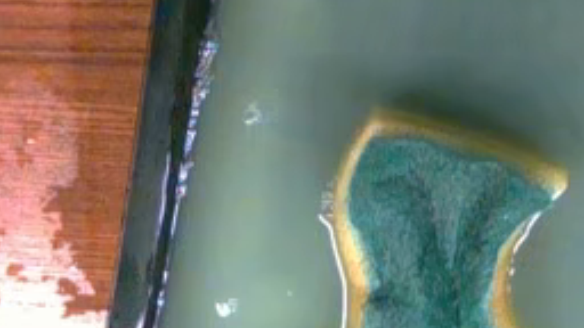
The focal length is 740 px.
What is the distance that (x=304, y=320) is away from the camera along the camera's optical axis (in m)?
0.275

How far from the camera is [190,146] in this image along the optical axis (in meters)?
0.269

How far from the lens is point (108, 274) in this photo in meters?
0.292

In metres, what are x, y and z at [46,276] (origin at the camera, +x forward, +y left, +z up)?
(0.297, 0.087, -0.042)

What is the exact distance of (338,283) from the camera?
0.269 metres

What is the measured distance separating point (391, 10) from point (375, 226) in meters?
0.071

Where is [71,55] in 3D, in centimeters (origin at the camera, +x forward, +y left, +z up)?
(27.5, 7.2, 3.7)

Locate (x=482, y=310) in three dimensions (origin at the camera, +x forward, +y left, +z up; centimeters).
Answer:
(23.5, -6.2, -4.8)

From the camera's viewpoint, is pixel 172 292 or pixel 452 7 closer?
pixel 452 7

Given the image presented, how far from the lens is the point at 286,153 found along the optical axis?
26.3 centimetres

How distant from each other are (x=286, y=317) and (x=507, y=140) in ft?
0.339

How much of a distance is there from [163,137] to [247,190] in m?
0.033

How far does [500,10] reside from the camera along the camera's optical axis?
0.236m

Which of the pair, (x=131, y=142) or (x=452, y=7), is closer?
(x=452, y=7)

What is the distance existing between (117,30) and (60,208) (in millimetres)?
68

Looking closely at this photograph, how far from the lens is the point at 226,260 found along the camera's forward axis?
0.907 feet

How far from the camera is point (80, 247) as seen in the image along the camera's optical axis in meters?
0.292

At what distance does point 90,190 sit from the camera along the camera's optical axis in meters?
0.285

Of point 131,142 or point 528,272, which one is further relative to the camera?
point 131,142

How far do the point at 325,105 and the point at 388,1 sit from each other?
0.041m

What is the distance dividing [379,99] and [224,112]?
0.053m
